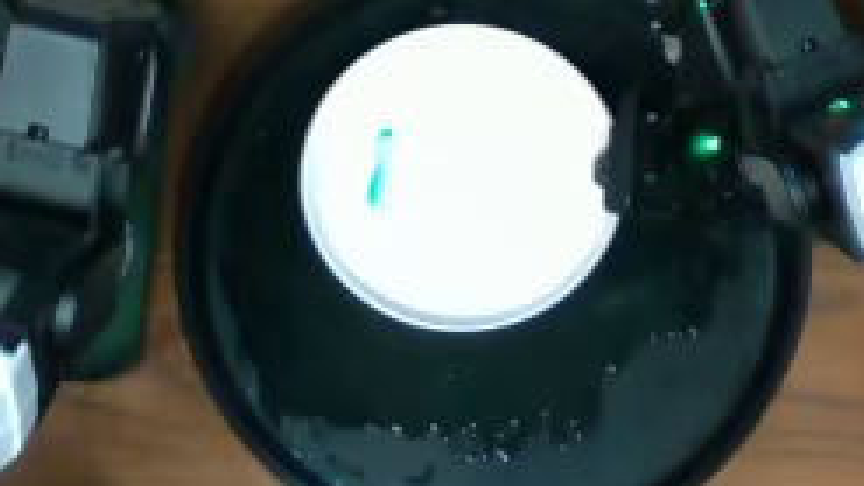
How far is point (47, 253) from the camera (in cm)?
57.0
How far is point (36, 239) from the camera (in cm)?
57.5
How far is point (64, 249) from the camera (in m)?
0.572
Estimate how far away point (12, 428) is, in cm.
55.2
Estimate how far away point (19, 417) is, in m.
0.556
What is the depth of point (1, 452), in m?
0.555
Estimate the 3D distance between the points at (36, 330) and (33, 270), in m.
0.021
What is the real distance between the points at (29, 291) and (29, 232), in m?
0.029
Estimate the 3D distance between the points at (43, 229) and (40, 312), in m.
0.039
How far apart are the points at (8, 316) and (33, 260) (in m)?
0.026
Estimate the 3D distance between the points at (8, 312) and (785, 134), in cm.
34.5
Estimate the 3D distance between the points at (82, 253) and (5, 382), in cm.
6.6
